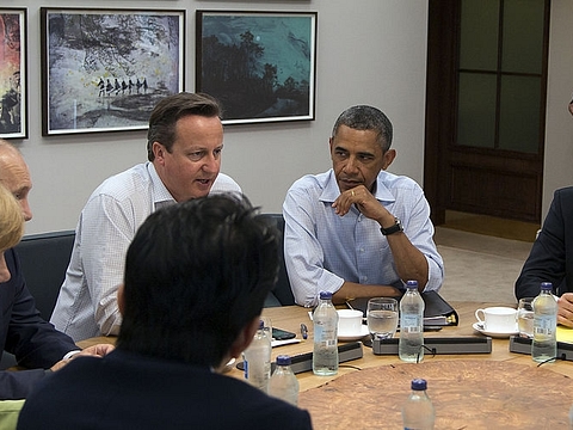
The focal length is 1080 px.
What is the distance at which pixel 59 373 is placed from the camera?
1.63 meters

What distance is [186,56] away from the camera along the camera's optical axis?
6.23 metres

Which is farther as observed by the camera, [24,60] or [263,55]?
[263,55]

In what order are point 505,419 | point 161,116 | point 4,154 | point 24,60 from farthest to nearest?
point 24,60, point 161,116, point 4,154, point 505,419

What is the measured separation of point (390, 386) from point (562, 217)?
55.1 inches

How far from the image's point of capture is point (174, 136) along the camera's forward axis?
12.1 feet

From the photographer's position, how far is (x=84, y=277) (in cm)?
360

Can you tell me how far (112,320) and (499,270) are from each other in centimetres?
481

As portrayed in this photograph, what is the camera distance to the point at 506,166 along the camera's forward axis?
29.0 feet

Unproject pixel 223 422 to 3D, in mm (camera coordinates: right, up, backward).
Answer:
(-87, -287, -1501)

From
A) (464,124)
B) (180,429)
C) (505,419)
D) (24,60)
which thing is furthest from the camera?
(464,124)

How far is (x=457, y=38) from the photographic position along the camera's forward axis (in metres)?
8.89

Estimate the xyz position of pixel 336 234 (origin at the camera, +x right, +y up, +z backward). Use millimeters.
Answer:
(184, -73, -4020)

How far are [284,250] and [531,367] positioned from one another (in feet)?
3.84

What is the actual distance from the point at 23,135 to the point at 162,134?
2110 mm

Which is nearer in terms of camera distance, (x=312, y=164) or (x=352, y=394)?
(x=352, y=394)

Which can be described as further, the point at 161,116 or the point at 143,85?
the point at 143,85

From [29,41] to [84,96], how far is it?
43cm

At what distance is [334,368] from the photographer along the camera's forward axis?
2.89 metres

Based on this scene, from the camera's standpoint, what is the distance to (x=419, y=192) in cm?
408

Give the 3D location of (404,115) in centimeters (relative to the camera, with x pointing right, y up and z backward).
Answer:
(81, 68, -739)

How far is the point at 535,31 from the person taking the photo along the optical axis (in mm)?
8471

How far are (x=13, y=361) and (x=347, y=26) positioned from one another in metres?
4.05
